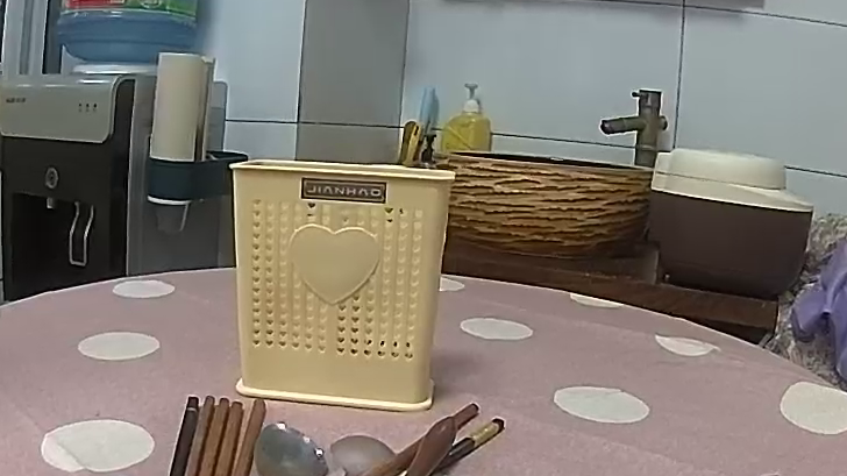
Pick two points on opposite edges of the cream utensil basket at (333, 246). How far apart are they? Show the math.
Real span ≈ 13.1 cm
Edge pixels: (238, 274), (437, 292)
Span in pixels = √((437 - 238)² + (292 - 274)²) = 200 px
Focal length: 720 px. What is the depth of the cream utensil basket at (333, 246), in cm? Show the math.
Depth = focal length · real span / span in pixels = 720 · 13.1 / 200 = 47.2 cm
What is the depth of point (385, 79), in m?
1.471
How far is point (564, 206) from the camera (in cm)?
104.4
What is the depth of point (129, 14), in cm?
104.5
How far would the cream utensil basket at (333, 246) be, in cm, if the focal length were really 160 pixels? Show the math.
Depth = focal length · real span / span in pixels = 160 · 13.1 / 200 = 10.5 cm
